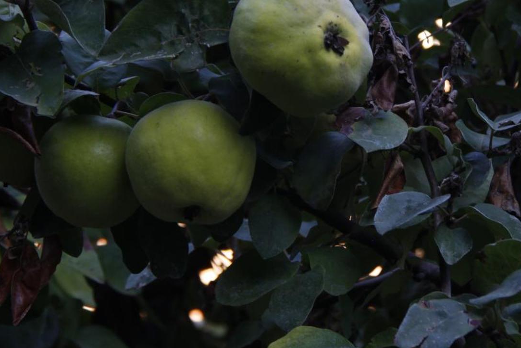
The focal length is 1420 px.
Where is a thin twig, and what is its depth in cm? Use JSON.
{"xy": [427, 167], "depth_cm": 85.6}
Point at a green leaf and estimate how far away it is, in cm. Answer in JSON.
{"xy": [169, 25], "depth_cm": 79.8}
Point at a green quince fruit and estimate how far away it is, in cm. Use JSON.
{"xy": [300, 45], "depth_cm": 76.4}
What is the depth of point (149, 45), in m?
0.790
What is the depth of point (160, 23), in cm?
79.6
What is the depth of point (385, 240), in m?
0.885
